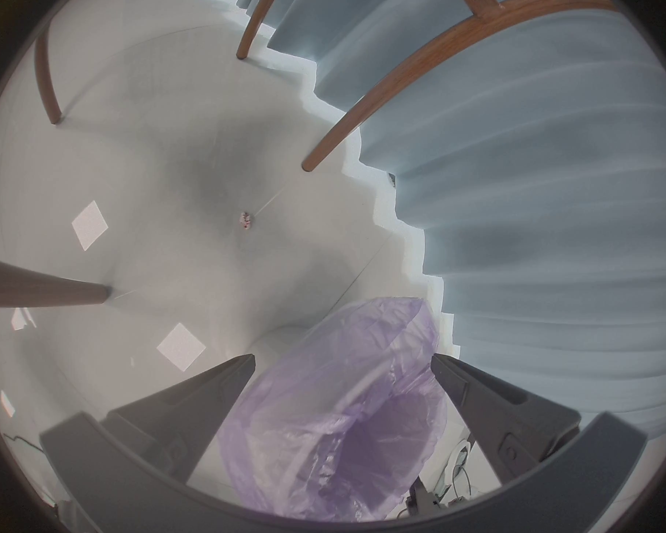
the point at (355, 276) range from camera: 44.4 centimetres
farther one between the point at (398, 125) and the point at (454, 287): the point at (454, 287)
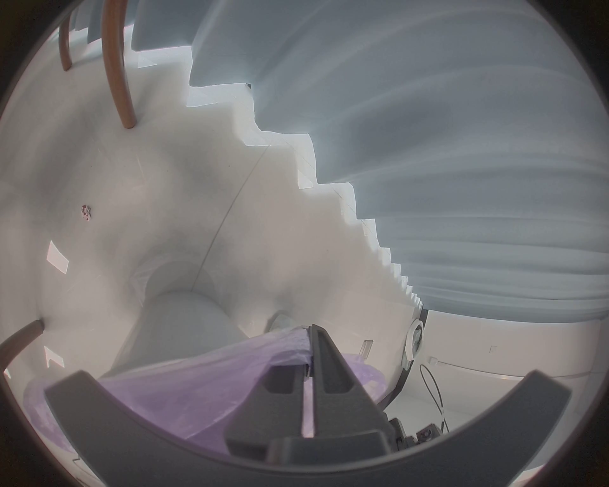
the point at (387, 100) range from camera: 22.4 centimetres
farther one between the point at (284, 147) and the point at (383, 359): the point at (383, 359)
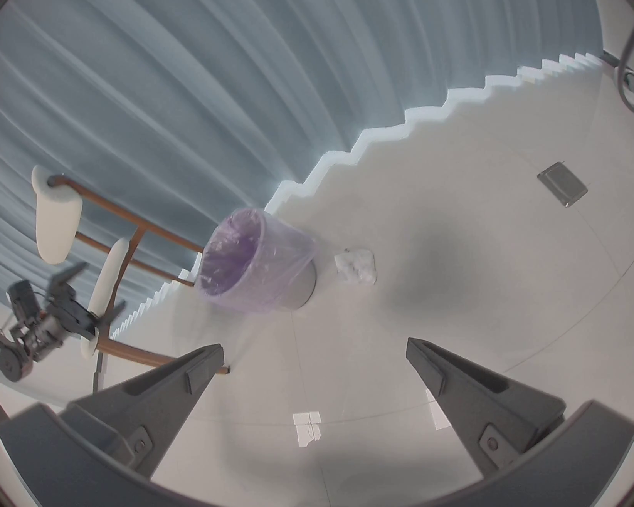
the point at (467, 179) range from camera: 43.5 centimetres
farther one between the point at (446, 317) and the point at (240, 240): the point at (240, 240)
